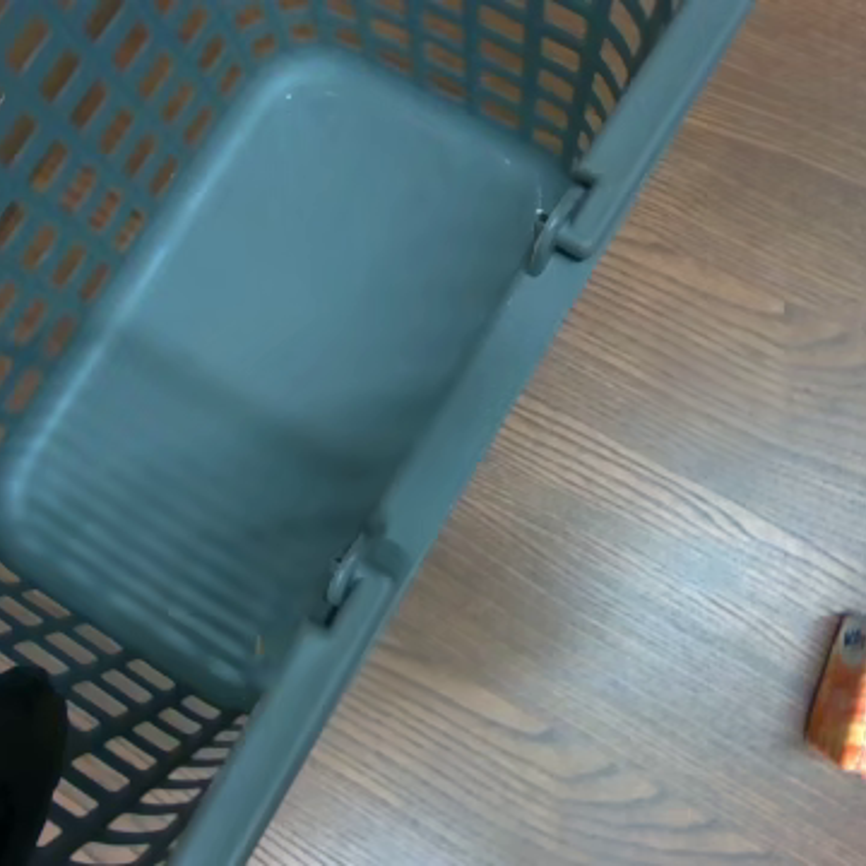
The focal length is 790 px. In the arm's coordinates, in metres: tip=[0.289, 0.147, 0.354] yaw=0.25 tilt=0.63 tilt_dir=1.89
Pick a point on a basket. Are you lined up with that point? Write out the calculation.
Basket: pixel (152, 253)
Going straight down, the gripper lands at: (508, 602)
Offset right in the picture ≈ -0.215 m
Offset up in the picture ≈ 0.205 m
Picture right, in the arm's axes = (cos(yaw), sin(yaw)) = (cos(0.25), sin(0.25)) = (0.969, 0.247)
Picture up, in the arm's axes = (-sin(yaw), cos(yaw)) = (-0.247, 0.969)
Move = offset right × picture right + offset up × picture up = -0.215 × (0.969, 0.247) + 0.205 × (-0.247, 0.969) = (-0.259, 0.146) m
Goal = tip + move = (0.289, 0.147) + (-0.259, 0.146) = (0.030, 0.293) m
Length of the move = √((-0.259)² + 0.146²) = 0.297 m
Lined up (within 0.02 m)? 0.297 ≥ 0.02, so no
